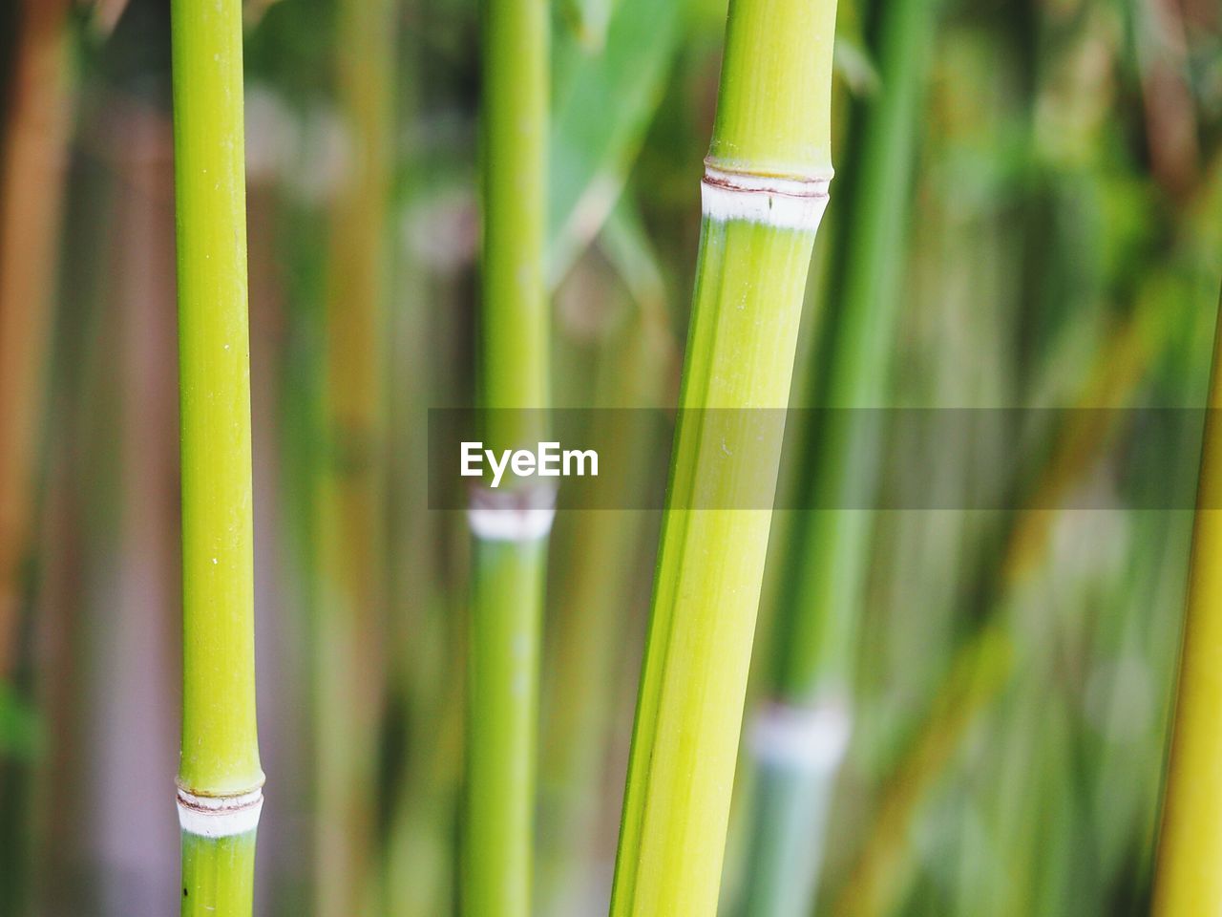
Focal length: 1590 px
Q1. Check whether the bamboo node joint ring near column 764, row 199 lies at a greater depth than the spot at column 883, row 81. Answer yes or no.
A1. no

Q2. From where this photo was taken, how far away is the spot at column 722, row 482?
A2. 34.4 centimeters

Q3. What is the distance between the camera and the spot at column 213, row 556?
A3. 34.9 centimeters

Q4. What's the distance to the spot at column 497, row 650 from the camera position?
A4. 45.3 centimeters

